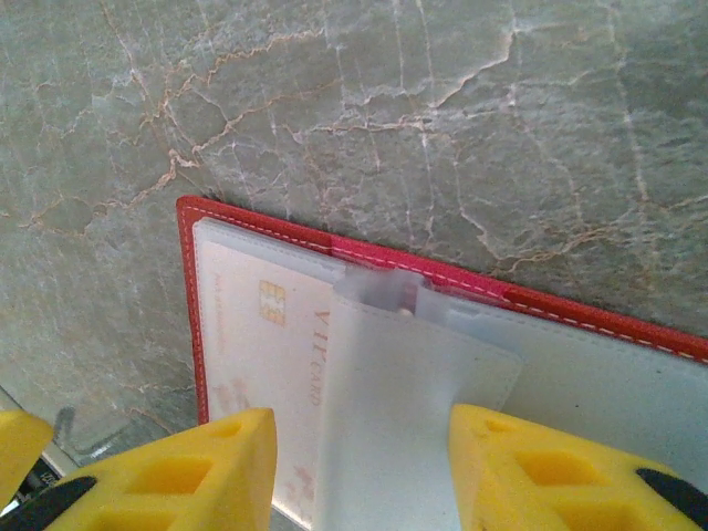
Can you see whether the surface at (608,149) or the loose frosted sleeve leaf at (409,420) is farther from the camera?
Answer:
The loose frosted sleeve leaf at (409,420) lies farther out.
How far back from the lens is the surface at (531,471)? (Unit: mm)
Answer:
About 72 millimeters from the camera.
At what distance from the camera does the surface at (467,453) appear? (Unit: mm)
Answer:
Looks like 78 millimeters.
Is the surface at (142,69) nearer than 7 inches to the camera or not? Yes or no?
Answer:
yes
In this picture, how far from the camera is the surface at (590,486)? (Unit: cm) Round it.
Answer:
About 6 centimeters from the camera.
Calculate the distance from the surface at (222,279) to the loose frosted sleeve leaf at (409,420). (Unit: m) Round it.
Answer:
roughly 0.07 meters
